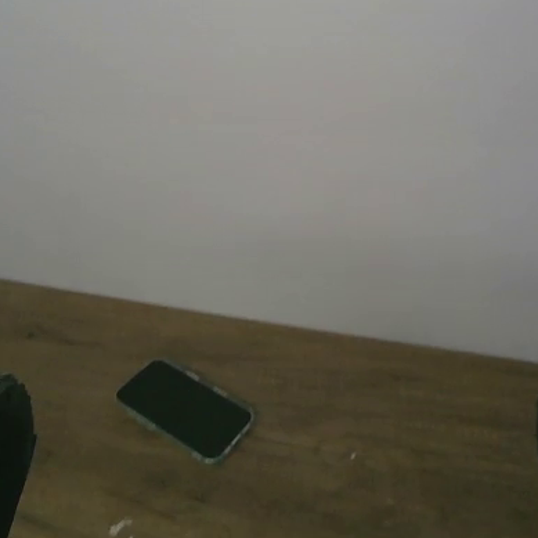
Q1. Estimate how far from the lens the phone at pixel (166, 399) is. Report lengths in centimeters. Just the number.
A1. 58.5

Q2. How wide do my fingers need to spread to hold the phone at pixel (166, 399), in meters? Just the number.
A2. 0.069

